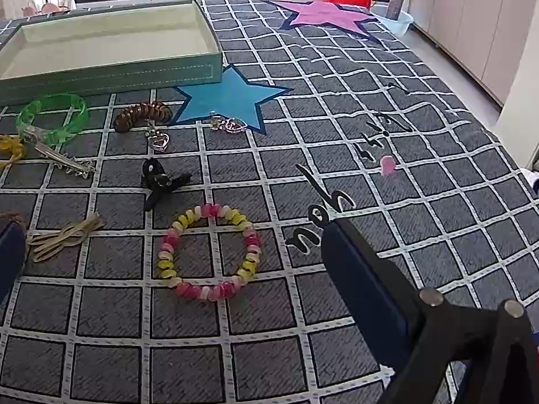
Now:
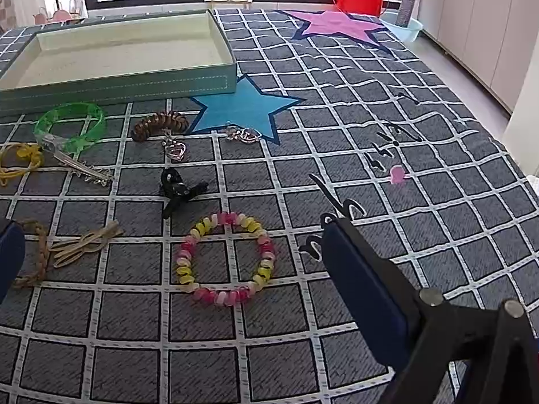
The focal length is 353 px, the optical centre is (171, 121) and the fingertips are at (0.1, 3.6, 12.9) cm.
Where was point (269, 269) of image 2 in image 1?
[255, 263]
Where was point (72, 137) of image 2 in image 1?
[55, 128]
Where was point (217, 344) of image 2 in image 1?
[201, 341]
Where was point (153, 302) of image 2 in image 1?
[134, 297]
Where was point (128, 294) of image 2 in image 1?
[108, 289]
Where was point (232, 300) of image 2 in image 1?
[216, 295]
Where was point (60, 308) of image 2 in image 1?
[40, 304]
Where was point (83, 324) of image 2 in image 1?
[63, 320]
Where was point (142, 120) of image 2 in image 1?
[124, 110]
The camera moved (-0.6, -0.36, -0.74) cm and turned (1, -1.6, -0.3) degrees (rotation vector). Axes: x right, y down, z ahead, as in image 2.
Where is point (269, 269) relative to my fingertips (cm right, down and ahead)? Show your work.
Same point in image 1: (255, 263)
Lens distortion: too large to triangulate
Depth ≈ 19.9 cm
Right of the camera ≈ 6.1 cm
Down from the camera ≈ 9.2 cm
From the fingertips = (right, down, depth) - fingertips = (6.1, 9.2, 19.9) - (0.1, 3.6, 12.9) = (6.0, 5.6, 7.0) cm
Between the fingers? no
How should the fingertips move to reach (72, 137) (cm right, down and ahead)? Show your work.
Same point in image 1: (55, 128)
Lens distortion: small
With the camera's turn undone = (55, 128) rotated by (-1, 1.6, 0.3) degrees = (66, 134)
Parallax in x = 66 - 72 = -6 px, too small to triangulate
Depth ≈ 34.4 cm
Right of the camera ≈ -9.9 cm
Down from the camera ≈ 1.6 cm
From the fingertips = (right, down, depth) - fingertips = (-9.9, 1.6, 34.4) - (0.1, 3.6, 12.9) = (-10.0, -2.0, 21.5) cm
Between the fingers? no
